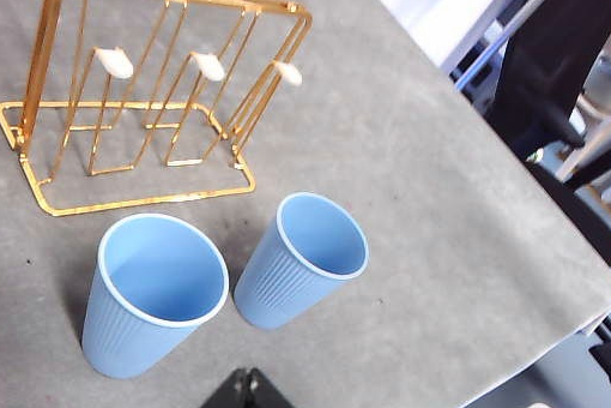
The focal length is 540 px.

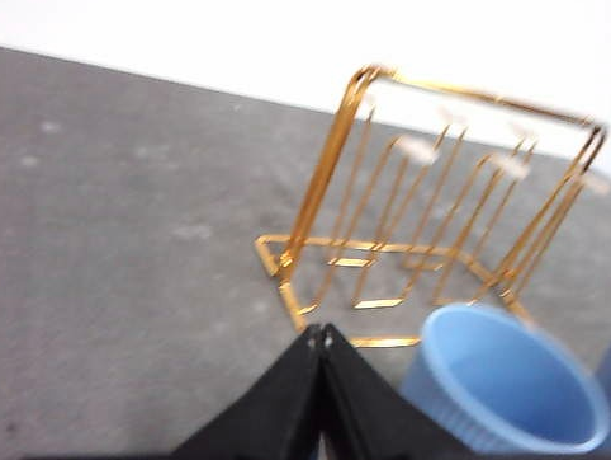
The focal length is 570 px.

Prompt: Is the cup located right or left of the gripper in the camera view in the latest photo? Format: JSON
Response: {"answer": "right"}

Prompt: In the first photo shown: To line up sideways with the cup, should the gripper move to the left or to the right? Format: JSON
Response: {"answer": "left"}

